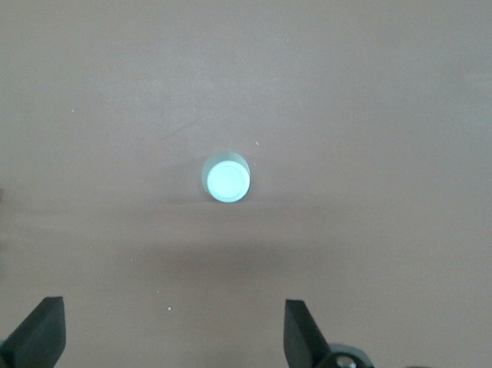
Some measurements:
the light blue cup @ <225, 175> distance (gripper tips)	33.6 centimeters.
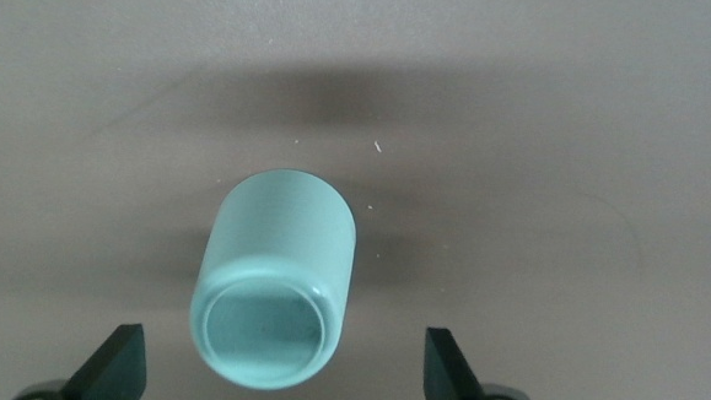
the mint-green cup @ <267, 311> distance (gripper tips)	1.4 centimeters.
